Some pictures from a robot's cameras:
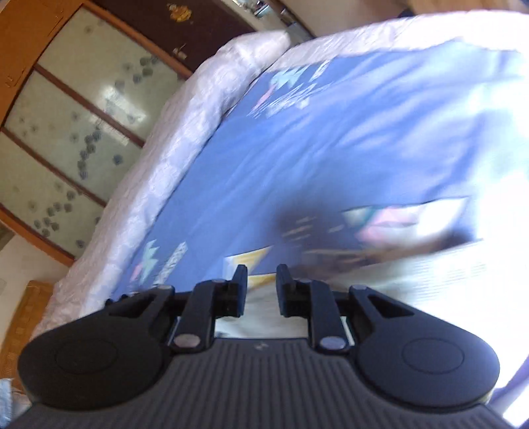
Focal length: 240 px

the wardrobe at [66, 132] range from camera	153.4 centimetres
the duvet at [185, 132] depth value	68.4 centimetres
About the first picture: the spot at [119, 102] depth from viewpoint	165.9 centimetres
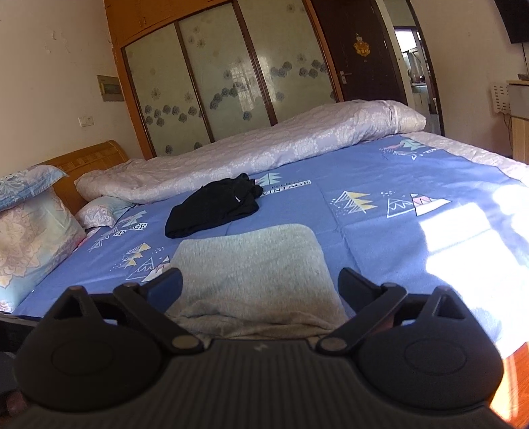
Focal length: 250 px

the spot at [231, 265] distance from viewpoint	35.8 centimetres
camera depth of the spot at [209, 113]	227.8 centimetres
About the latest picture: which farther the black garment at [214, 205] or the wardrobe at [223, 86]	The wardrobe
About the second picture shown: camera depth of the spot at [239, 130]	234.8 centimetres
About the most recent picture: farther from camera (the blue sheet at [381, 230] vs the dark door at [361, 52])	The dark door
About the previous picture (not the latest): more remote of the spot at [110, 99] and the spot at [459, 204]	The spot at [110, 99]
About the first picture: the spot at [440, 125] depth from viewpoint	18.2 centimetres
